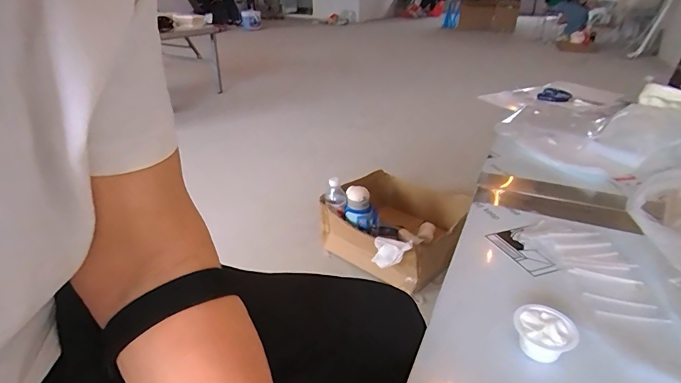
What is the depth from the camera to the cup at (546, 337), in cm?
37.7
